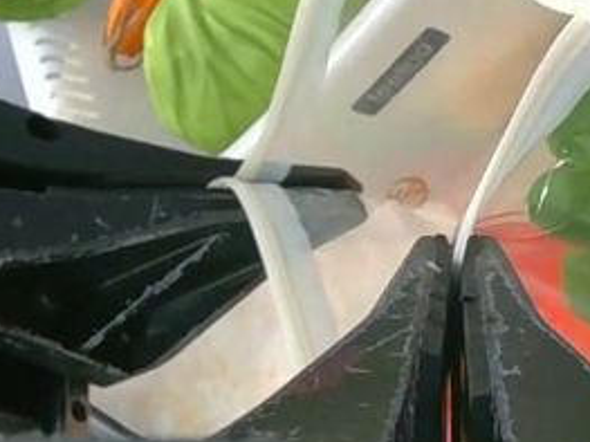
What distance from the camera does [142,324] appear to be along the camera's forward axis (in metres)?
0.273

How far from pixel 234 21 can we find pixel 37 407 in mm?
165

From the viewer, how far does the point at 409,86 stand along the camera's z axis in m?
0.367

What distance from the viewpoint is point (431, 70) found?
0.366 metres

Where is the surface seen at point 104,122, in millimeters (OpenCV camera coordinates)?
(-81, -44, 446)

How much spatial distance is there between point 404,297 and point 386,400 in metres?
0.030

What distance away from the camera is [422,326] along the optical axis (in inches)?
4.17

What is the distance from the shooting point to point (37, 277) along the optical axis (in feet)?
0.805

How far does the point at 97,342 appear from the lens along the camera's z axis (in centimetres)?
26.7

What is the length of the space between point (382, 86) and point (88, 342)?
0.480ft

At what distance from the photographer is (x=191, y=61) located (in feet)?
1.242

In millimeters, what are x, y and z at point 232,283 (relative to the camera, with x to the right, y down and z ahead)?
(-16, 16, 273)

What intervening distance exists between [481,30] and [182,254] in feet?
0.533

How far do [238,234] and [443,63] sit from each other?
0.475 feet

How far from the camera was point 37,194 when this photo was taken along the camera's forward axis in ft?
0.782

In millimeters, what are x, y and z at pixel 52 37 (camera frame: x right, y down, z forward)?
(-110, -86, 473)

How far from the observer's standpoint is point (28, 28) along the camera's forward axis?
0.476 m

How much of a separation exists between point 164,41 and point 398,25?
4.04 inches
